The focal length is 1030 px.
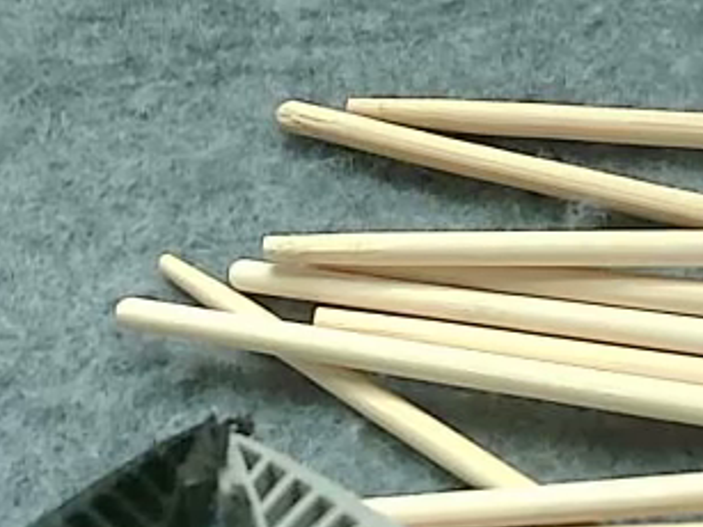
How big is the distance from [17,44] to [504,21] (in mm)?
98

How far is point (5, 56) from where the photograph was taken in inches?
8.19

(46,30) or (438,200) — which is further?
(46,30)

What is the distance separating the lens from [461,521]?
152 mm

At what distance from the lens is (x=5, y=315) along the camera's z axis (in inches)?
7.36

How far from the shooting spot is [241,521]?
4.66 inches

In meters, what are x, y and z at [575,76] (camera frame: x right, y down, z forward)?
(0.038, -0.032, 0.182)

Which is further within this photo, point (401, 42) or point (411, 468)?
point (401, 42)

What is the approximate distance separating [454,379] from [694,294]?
38 mm

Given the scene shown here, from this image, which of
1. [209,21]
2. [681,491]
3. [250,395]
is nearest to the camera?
[681,491]

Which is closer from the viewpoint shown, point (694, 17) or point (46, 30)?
point (694, 17)

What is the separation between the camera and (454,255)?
167mm

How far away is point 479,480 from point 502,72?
2.83 inches

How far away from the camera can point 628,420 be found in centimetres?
16.1

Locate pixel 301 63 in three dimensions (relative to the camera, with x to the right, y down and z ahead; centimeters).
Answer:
(-0.9, -3.7, 19.4)

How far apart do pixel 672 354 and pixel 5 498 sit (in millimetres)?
112

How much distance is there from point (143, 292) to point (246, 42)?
52 millimetres

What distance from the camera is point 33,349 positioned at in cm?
18.3

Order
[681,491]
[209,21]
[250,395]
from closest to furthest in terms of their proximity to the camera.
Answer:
1. [681,491]
2. [250,395]
3. [209,21]

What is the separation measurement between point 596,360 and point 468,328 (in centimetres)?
2.0

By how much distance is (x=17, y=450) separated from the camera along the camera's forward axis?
17.7 cm

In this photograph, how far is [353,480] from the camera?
165mm

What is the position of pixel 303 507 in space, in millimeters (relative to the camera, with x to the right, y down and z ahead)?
(-5, 27, 113)
